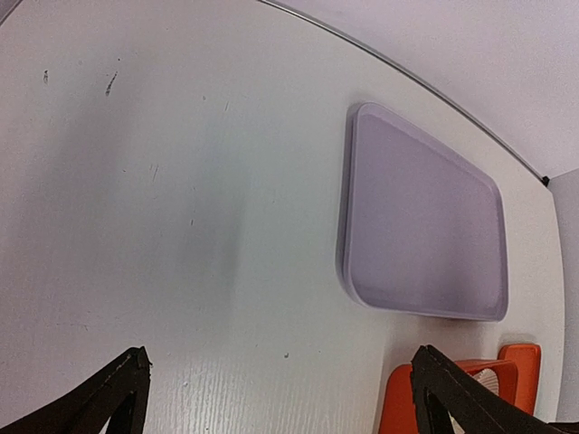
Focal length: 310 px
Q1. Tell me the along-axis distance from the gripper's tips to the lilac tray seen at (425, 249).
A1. 20.1 centimeters

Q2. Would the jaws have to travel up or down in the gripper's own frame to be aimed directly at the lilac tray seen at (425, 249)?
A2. down

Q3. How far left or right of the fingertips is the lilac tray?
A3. 15.8 centimeters right

